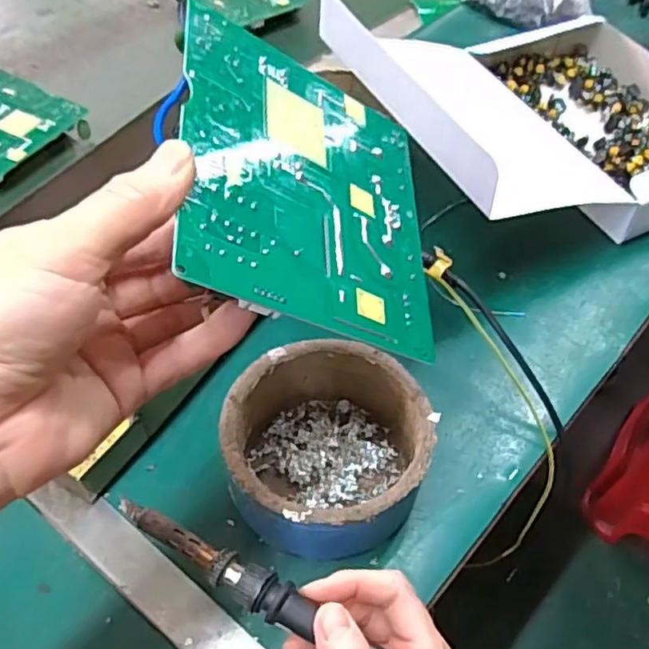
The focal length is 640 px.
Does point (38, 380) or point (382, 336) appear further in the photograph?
point (382, 336)

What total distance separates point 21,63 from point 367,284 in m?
0.631

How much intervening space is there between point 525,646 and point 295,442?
89.7 centimetres

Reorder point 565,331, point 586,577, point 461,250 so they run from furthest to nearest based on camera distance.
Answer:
point 586,577, point 461,250, point 565,331

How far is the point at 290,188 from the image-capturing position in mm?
256

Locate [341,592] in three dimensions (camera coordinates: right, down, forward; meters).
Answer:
(0.008, 0.130, 0.290)

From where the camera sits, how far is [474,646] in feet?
4.541

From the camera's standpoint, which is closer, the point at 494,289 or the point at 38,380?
the point at 38,380

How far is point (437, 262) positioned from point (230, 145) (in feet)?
0.764

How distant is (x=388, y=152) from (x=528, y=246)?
0.292 metres

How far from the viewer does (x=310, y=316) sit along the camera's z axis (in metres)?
0.233

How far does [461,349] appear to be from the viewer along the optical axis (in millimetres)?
478

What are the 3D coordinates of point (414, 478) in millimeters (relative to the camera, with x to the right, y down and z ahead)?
(51, 87, 345)

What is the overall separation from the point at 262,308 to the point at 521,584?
1.390m

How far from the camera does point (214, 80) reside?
25.9 cm

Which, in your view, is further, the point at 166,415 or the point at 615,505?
the point at 615,505

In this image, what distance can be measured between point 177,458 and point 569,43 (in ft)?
2.055

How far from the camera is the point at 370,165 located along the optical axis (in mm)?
296

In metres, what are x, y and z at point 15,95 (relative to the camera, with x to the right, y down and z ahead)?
(-0.282, -0.204, 0.648)

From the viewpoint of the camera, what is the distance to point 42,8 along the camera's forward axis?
0.804 m

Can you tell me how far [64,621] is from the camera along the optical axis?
353 millimetres

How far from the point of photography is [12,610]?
0.357m

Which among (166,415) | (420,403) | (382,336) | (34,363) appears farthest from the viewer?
(166,415)
